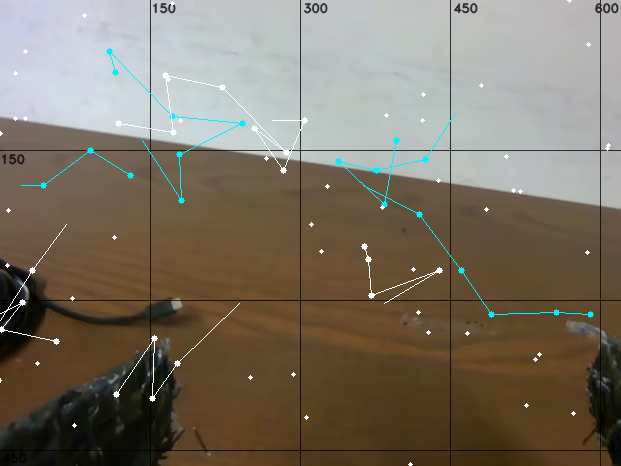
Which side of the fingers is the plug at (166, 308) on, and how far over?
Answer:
0.158 metres left
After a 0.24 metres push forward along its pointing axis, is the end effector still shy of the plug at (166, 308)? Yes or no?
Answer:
No
